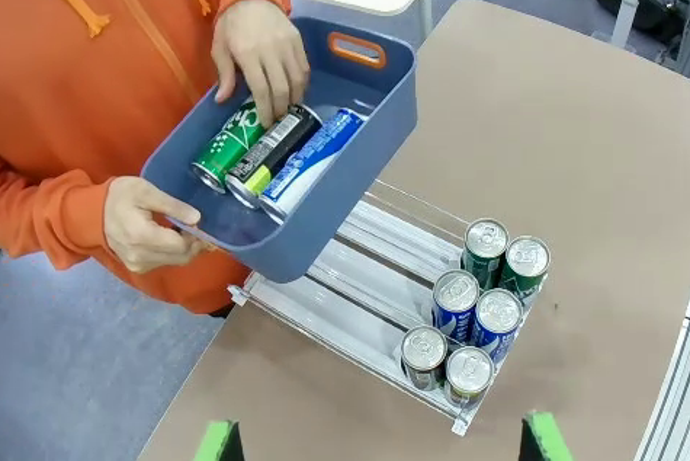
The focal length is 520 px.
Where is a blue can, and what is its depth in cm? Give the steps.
Location: (498, 317)
Edges: (475, 316), (514, 332)
Size in the image = sqrt((514 - 475)**2 + (332 - 316)**2) = 42 px
Physical size ~ 4.7 cm
Distance from the camera = focal length * physical size / size in the image = 520 * 4.7 / 42 = 58.2 cm
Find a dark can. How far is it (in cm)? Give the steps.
Location: (298, 125)
Edges: (236, 195), (308, 108)
Size in the image = sqrt((308 - 236)**2 + (195 - 108)**2) = 113 px
Physical size ~ 12.0 cm
Distance from the camera = focal length * physical size / size in the image = 520 * 12.0 / 113 = 55.2 cm
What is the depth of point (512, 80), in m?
0.883
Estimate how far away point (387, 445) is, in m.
0.645
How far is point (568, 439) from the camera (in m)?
0.625
